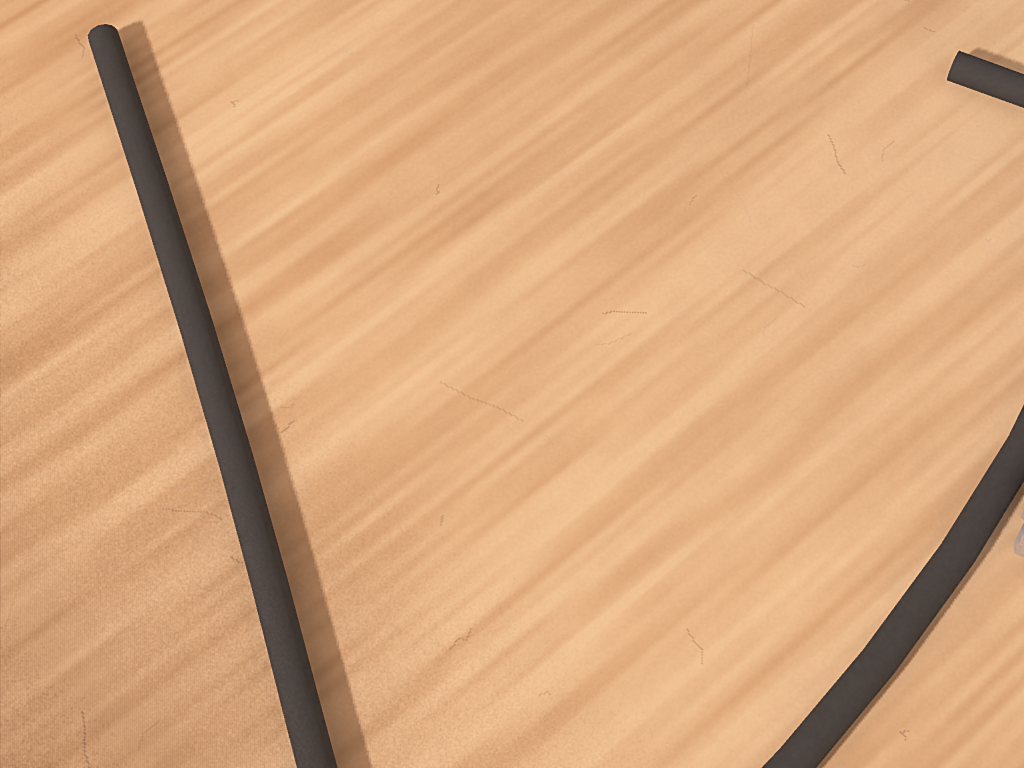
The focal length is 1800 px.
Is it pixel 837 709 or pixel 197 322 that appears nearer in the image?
pixel 837 709

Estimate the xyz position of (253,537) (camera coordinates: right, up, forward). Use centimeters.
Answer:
(-4.6, -2.7, 32.1)

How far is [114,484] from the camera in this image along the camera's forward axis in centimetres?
33.4

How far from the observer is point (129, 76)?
378 millimetres

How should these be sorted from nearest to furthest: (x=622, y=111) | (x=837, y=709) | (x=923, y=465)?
(x=837, y=709), (x=923, y=465), (x=622, y=111)

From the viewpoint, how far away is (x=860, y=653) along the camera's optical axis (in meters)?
0.311

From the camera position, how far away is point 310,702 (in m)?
0.305

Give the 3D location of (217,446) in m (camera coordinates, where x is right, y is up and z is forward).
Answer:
(-0.054, -0.012, 0.332)

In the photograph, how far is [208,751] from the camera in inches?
12.10

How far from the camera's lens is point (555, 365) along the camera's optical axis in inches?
13.64

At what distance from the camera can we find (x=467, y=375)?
0.346 metres

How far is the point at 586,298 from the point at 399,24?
3.23 inches

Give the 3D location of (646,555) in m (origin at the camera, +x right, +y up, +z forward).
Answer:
(0.024, -0.031, 0.325)

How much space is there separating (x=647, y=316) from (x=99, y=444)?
0.108m

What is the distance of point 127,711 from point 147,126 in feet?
0.412

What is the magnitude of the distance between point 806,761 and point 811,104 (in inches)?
5.76

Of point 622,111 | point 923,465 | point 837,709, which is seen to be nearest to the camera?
point 837,709

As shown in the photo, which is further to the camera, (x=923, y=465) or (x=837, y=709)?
(x=923, y=465)

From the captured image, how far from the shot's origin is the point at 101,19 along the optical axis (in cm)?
39.4

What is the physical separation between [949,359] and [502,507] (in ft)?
0.300

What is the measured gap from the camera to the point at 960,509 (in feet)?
1.081

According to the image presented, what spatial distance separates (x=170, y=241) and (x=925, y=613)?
0.160 metres

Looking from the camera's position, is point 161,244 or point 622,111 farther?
point 622,111
